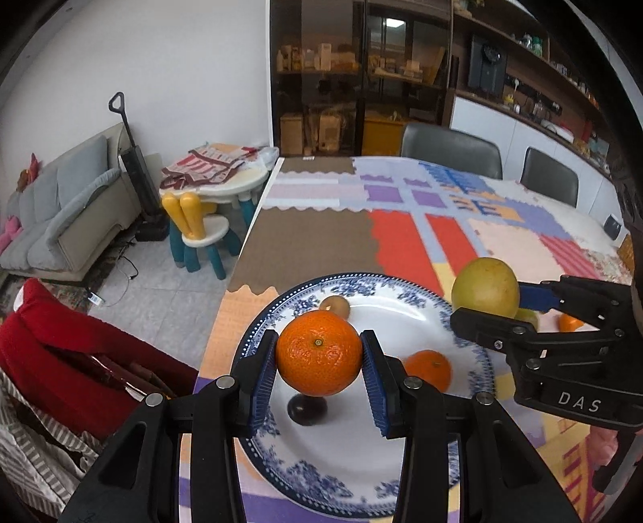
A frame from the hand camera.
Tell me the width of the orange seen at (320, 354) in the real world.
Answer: Probably around 3.6 cm.
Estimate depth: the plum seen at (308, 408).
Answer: The depth is 14.4 cm.
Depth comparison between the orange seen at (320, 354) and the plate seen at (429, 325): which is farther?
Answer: The plate lies farther out.
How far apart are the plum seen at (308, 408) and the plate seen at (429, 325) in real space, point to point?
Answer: Looks like 13.5 cm.
